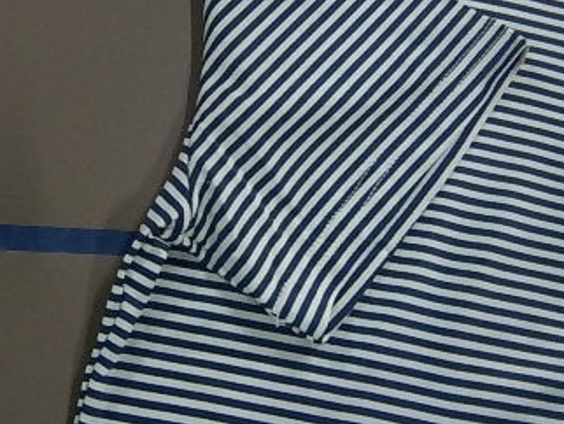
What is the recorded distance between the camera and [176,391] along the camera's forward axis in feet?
1.03

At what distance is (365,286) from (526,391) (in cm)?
7.7

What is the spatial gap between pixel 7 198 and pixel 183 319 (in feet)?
0.28

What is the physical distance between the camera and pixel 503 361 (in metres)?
0.35

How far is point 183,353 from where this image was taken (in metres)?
0.32

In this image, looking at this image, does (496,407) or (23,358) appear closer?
(23,358)

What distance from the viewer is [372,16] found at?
0.36 meters

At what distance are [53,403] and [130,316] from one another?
4.3 cm

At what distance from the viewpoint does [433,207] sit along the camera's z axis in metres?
0.35

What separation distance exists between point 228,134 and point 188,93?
25mm

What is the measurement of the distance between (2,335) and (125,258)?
5.5 cm

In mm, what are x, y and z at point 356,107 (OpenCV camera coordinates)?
(31, -44, 349)

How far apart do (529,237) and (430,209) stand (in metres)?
0.05

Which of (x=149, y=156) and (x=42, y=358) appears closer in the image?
(x=42, y=358)

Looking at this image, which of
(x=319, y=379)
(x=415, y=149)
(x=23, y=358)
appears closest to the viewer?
(x=23, y=358)

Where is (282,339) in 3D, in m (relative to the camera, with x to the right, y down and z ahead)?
(0.000, 0.050, 0.326)

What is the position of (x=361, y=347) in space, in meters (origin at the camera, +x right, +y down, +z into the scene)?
(0.031, 0.053, 0.332)

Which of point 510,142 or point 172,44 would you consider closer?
point 172,44

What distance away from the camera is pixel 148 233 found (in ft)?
1.02

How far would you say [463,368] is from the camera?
1.119 ft

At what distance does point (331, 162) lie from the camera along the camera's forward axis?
0.34 meters

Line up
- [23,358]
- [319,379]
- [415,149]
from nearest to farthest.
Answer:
[23,358]
[319,379]
[415,149]

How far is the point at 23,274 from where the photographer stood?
1.011 feet
